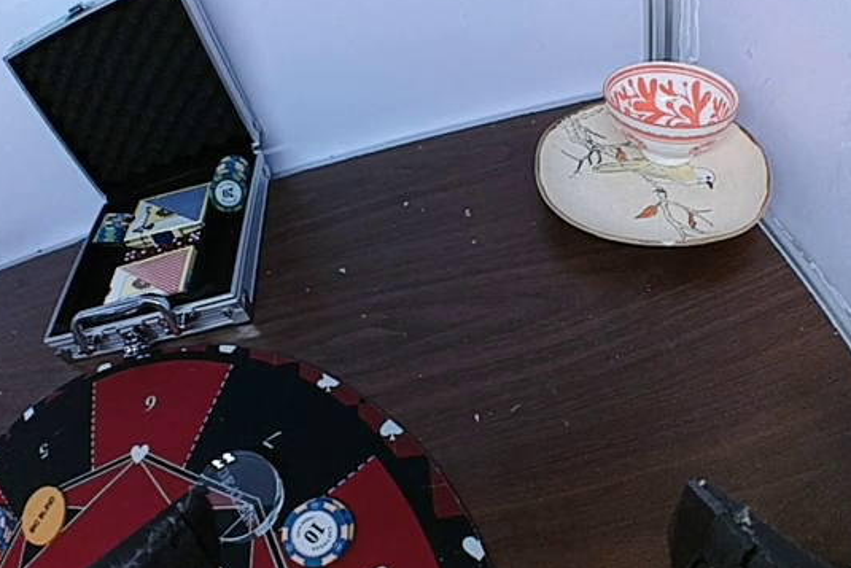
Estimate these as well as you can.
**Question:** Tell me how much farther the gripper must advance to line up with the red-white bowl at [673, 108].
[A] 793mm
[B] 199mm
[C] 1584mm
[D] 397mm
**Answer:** [D]

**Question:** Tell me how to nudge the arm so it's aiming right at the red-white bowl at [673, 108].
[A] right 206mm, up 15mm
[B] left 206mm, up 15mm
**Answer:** [A]

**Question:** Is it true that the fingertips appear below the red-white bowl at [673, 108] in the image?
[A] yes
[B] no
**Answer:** [A]

